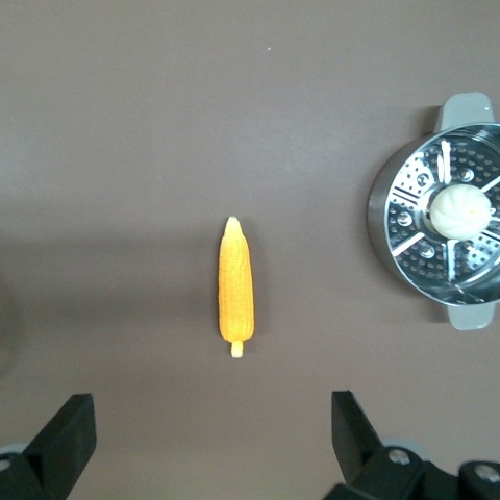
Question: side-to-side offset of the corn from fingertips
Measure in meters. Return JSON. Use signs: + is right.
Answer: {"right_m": 0.006}

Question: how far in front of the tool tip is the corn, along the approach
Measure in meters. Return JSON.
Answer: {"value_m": 0.404}

